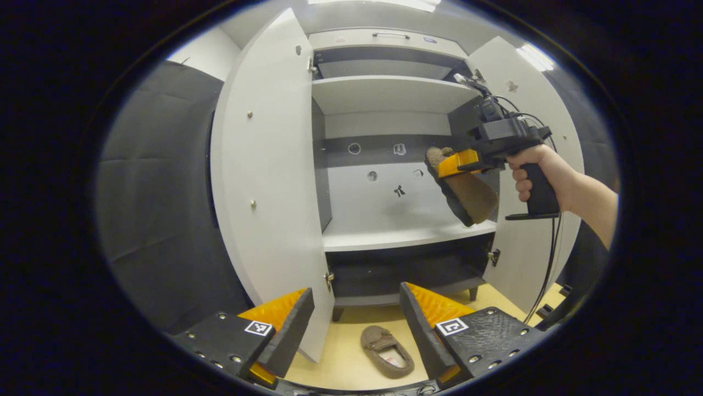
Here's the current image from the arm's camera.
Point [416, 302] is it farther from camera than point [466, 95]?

no

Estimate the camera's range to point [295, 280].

Roughly 218 millimeters.

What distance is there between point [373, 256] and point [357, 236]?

Roughly 219 millimeters.

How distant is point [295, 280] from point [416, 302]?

It's about 179 millimeters.

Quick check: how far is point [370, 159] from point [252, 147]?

That's roughly 460 millimeters.

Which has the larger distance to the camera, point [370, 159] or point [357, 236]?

Point [370, 159] is farther.

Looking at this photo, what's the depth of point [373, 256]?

Roughly 600 millimeters.

